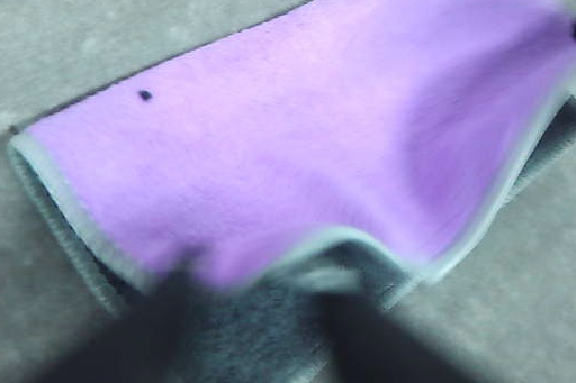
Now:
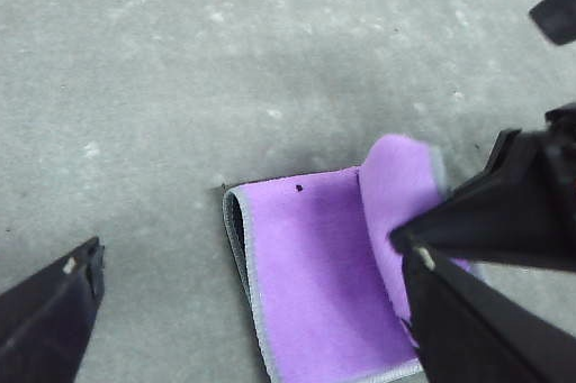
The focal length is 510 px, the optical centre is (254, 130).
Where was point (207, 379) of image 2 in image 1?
out of view
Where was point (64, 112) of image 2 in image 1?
out of view
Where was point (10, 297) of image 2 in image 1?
on the gripper
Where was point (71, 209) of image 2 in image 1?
out of view
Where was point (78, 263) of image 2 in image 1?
on the gripper
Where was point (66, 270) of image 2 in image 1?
on the gripper
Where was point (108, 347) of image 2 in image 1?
out of view
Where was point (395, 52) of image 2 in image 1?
out of view
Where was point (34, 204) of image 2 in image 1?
out of view
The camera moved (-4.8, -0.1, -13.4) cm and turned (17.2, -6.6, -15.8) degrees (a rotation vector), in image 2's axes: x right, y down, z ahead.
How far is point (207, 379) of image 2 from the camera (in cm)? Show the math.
Match in image 1: out of view, so can't triangulate
Depth ~ 25.9 cm
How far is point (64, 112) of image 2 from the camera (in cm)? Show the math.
Match in image 1: out of view, so can't triangulate
Depth ~ 30.3 cm
